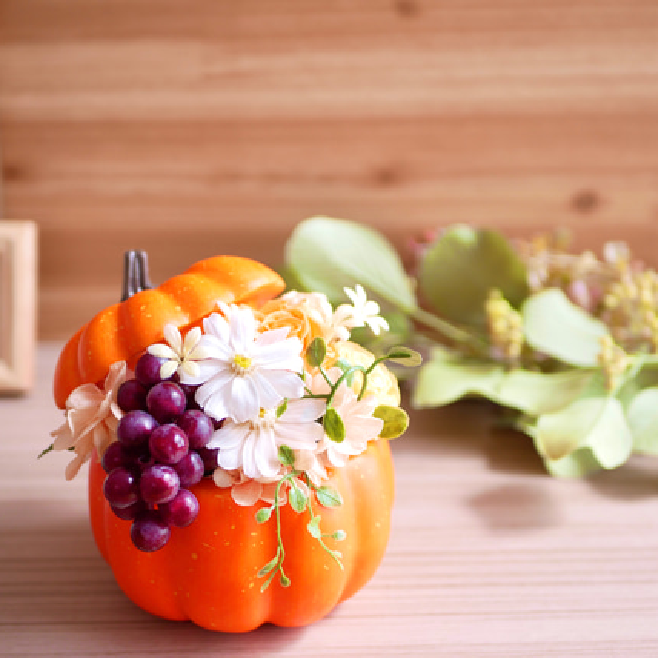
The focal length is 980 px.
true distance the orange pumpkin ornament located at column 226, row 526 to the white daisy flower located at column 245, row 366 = 53 mm
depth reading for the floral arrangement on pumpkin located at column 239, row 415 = 308 mm
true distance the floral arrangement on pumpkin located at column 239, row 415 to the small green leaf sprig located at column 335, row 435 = 31 mm
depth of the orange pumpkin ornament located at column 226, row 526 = 320 mm
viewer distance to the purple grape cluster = 303 mm
